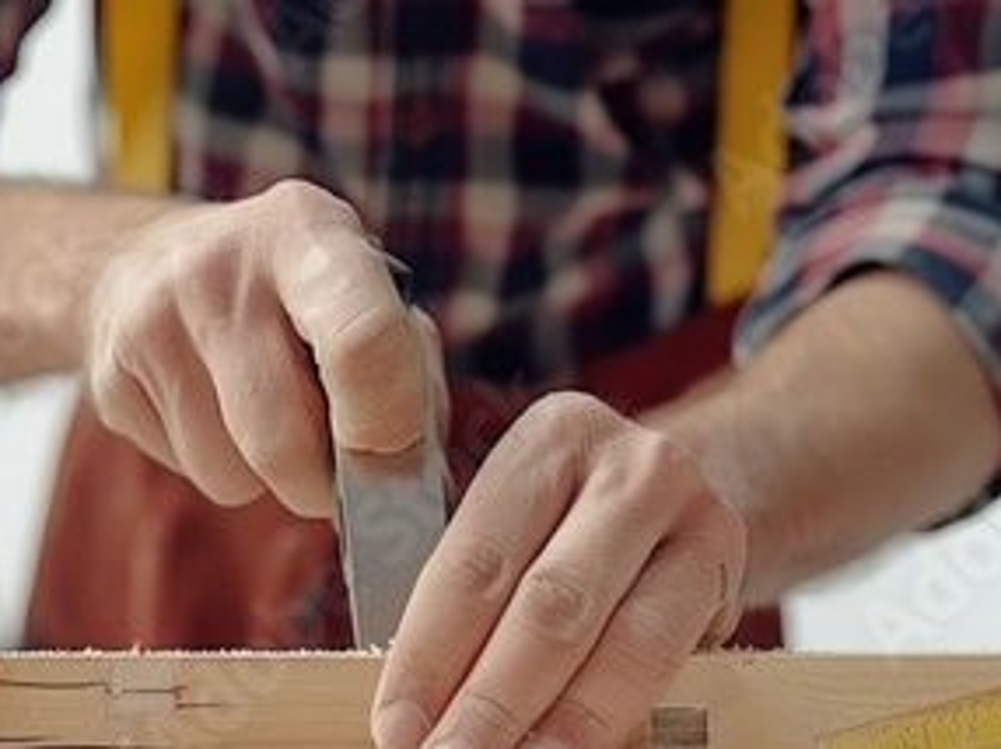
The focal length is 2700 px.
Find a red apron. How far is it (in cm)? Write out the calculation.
Position in the image: (257, 547)
Endpoints: (33, 596), (726, 358)
Size in pixels = √((726 − 33)² + (596 − 358)²) = 733 px
True size ≈ 23.4 cm
Depth = focal length × true size / size in pixels = 2700 × 23.4 / 733 = 86.2 cm
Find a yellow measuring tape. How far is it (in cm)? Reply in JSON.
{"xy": [992, 726], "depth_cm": 55.7}
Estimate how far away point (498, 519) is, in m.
0.58
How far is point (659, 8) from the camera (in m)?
0.86
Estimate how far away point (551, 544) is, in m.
0.57
